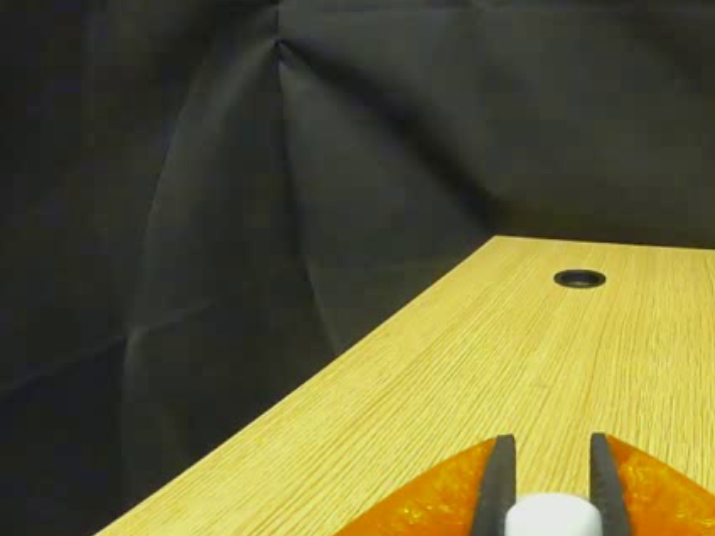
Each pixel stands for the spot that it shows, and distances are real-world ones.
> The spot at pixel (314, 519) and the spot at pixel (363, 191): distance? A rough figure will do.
About 529 millimeters.
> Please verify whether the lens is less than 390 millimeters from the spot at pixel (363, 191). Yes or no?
No.
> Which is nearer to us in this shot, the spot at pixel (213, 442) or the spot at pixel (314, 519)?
The spot at pixel (314, 519).
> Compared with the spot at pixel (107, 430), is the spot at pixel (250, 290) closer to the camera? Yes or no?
No.
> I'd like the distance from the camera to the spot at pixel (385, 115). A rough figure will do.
About 652 millimeters.
